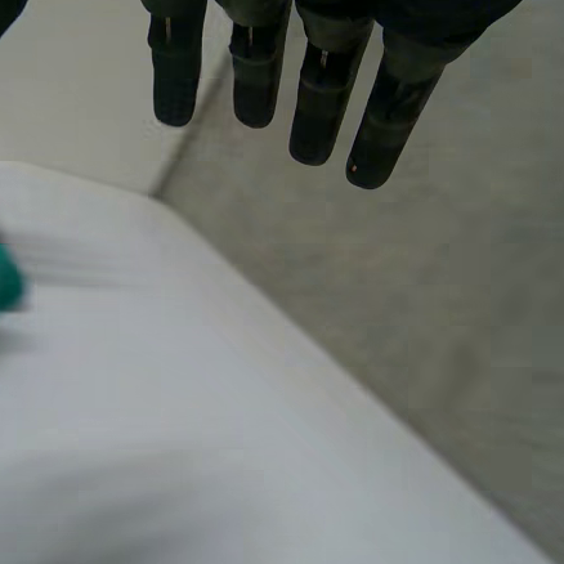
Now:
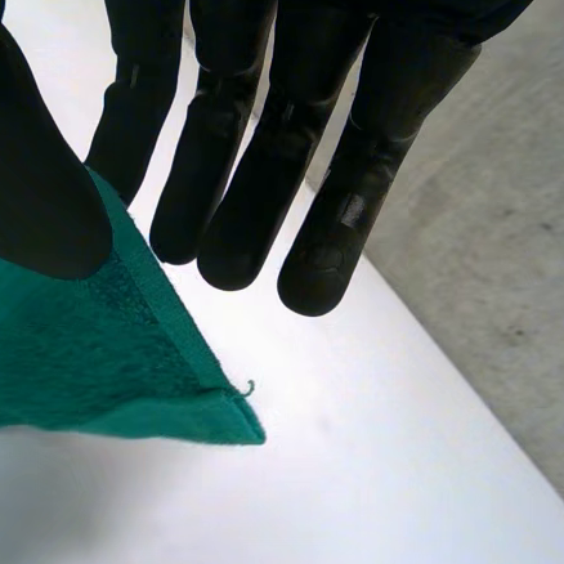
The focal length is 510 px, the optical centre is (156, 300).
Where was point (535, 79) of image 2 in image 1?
[536, 246]
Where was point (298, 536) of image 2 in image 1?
out of view
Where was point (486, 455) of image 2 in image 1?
out of view
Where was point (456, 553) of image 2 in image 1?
out of view
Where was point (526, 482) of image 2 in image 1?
out of view
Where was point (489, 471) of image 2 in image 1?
out of view
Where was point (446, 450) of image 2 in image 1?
out of view
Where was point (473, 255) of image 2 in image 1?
[522, 422]
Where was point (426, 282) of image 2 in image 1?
[479, 453]
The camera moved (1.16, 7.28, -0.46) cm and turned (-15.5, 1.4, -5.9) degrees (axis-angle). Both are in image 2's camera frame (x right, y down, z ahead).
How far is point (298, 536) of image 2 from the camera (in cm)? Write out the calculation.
Same point in image 1: out of view, so can't triangulate
Estimated depth ≈ 29.9 cm
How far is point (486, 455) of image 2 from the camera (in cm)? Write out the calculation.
Same point in image 1: out of view, so can't triangulate
Estimated depth ≈ 51.3 cm
